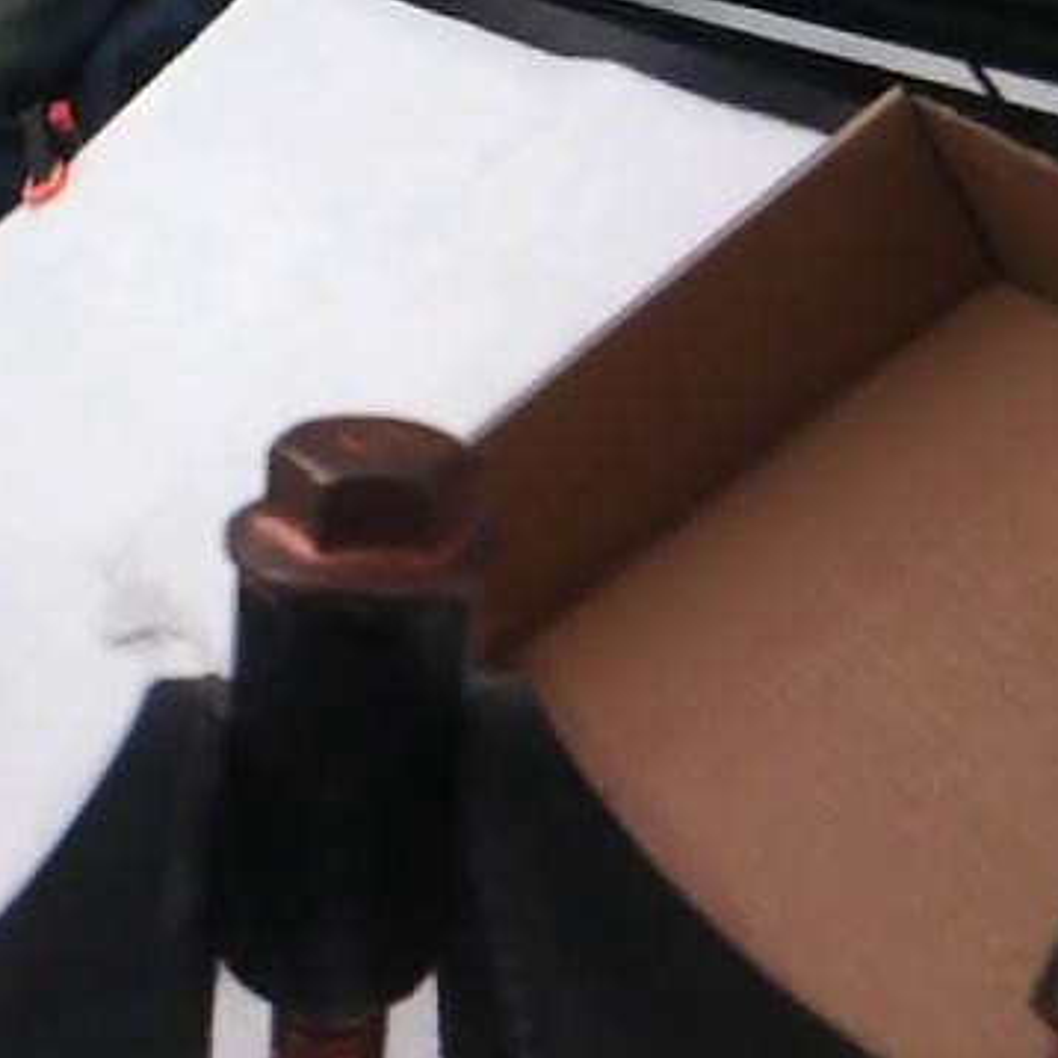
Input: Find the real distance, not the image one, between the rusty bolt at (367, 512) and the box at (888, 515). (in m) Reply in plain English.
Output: Around 0.178 m.
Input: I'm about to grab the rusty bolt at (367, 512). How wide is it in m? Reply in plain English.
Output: I'd estimate 0.016 m.
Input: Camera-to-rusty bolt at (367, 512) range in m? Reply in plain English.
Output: Roughly 0.100 m.
